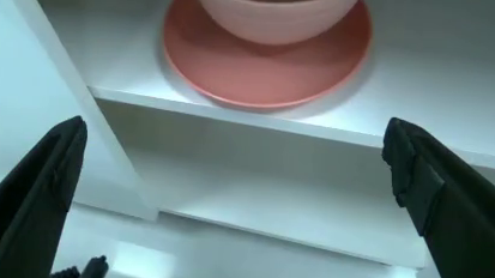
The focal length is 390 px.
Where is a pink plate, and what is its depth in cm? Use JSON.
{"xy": [258, 77], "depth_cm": 29.5}
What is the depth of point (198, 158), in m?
0.594
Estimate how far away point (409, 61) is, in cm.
30.3
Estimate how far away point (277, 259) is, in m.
0.632
